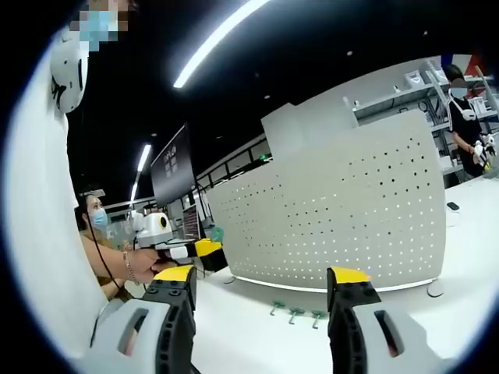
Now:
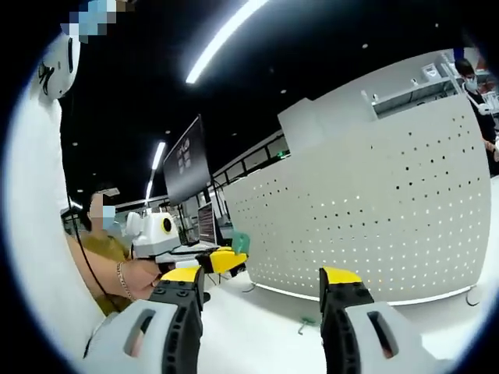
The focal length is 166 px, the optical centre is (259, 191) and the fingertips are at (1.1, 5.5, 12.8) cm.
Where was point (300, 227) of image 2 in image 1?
[280, 223]
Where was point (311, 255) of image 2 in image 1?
[286, 249]
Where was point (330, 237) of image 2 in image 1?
[307, 231]
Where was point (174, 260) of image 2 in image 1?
[169, 247]
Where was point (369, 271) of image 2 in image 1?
[338, 261]
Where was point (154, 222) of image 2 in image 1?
[154, 219]
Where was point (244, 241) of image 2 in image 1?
[219, 233]
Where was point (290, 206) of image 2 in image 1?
[271, 205]
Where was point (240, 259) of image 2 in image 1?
[215, 246]
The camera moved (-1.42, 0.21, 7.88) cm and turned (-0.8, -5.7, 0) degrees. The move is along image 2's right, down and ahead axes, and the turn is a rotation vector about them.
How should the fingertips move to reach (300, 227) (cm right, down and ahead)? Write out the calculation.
Same point in image 1: (280, 223)
Lens distortion: too large to triangulate
Depth ≈ 36.2 cm
Right of the camera ≈ 9.4 cm
Down from the camera ≈ 8.0 cm
Offset = (right, down, depth) − fingertips = (9.4, 8.0, 36.2) − (1.1, 5.5, 12.8) = (8.3, 2.5, 23.4) cm
Between the fingers? no
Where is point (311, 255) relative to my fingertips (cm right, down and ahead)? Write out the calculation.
Same point in image 1: (286, 249)
Lens distortion: too large to triangulate
Depth ≈ 35.0 cm
Right of the camera ≈ 12.1 cm
Down from the camera ≈ 14.9 cm
Offset = (right, down, depth) − fingertips = (12.1, 14.9, 35.0) − (1.1, 5.5, 12.8) = (11.0, 9.4, 22.2) cm
Between the fingers? no
